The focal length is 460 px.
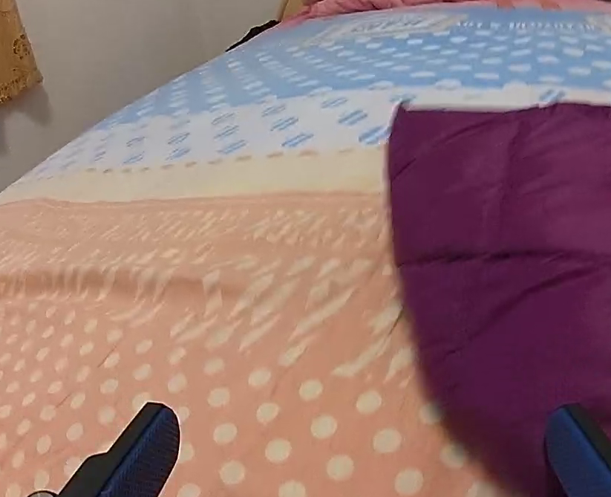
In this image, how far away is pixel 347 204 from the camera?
282mm

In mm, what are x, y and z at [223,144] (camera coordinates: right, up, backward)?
(-81, 101, -433)

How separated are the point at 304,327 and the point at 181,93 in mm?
604

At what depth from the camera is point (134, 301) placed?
0.810ft

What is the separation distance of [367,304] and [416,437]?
0.237 feet

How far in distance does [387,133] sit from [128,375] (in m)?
0.268

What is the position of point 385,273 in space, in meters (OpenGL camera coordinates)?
(0.038, -0.012, -0.217)

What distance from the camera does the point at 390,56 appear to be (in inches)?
23.78

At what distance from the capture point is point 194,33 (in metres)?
2.053

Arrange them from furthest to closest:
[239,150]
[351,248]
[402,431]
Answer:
[239,150] → [351,248] → [402,431]

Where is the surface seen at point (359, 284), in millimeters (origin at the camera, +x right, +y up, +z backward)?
(26, -17, -215)

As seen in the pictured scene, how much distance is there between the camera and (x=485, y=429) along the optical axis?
12.2 centimetres

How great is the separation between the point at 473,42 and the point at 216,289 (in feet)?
1.917

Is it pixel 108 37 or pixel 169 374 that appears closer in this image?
pixel 169 374

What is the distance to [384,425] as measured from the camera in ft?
0.485

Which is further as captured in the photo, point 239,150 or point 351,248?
point 239,150

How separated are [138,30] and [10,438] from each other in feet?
6.408

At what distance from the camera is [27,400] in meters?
0.202

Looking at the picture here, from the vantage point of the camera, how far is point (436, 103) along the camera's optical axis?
0.401m

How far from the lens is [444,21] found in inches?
30.98

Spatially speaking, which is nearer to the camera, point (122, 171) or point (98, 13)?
point (122, 171)

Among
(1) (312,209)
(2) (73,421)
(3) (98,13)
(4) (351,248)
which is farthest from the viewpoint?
(3) (98,13)

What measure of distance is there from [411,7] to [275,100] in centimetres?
79.2
